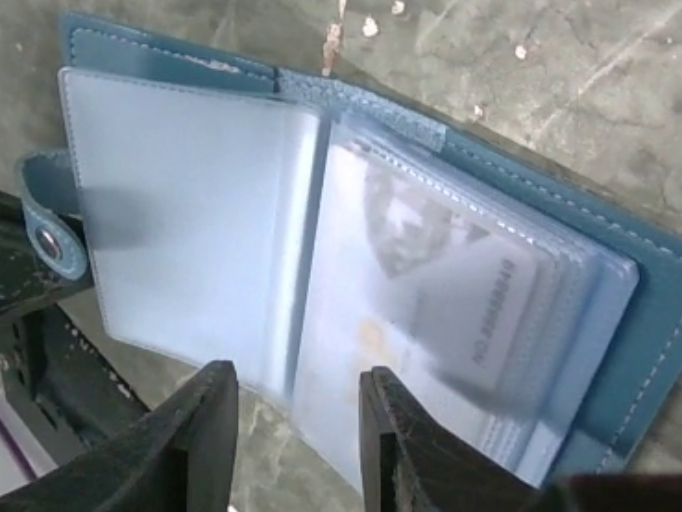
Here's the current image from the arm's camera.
How much distance separates the camera from point <398, 239>?
[a] 22.3 cm [b] 33.1 cm [c] 15.0 cm
c

Let me know the depth of point <15, 32>.
[a] 58.9 cm [b] 12.4 cm [c] 128.4 cm [d] 27.0 cm
d

Determine whether point <23, 479> is located at a distance greater than 20 cm from the camera.
[a] Yes [b] No
a

Estimate, in the real 3D scene, the distance from point <39, 200> to point <15, 32>.
[a] 11.2 cm [b] 18.7 cm [c] 4.0 cm [d] 6.7 cm
a

